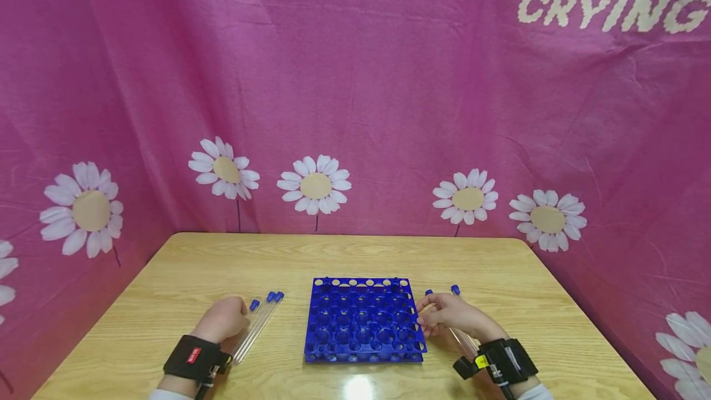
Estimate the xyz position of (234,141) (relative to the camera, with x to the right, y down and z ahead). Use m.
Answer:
(-0.259, -0.145, 0.617)

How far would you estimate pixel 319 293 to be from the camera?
57.3cm

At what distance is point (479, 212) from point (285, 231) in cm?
53.5

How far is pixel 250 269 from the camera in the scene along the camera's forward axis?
66.2 centimetres

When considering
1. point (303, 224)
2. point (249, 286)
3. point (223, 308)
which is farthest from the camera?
point (303, 224)

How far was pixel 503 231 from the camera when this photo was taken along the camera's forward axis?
0.792 m

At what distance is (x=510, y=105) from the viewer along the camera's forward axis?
2.034 feet

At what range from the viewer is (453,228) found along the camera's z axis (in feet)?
2.609

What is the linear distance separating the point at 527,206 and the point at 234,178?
767mm

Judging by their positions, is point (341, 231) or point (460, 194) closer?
point (460, 194)

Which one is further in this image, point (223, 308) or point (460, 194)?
point (460, 194)

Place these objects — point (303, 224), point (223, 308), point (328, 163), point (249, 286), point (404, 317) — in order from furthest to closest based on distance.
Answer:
point (303, 224)
point (328, 163)
point (249, 286)
point (404, 317)
point (223, 308)

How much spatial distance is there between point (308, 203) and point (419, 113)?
1.201 ft

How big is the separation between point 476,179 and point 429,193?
0.393ft

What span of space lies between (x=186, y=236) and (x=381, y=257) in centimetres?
52.7

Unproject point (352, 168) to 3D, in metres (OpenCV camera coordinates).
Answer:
(0.005, -0.088, 0.693)

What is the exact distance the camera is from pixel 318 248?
2.422 ft

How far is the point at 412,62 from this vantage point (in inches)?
21.95

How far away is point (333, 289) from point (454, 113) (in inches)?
19.30

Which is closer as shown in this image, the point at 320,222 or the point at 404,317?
the point at 404,317

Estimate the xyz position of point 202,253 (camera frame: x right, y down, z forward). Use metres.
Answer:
(-0.375, 0.150, 0.704)

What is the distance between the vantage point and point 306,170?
688 mm

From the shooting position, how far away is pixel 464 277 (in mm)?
672
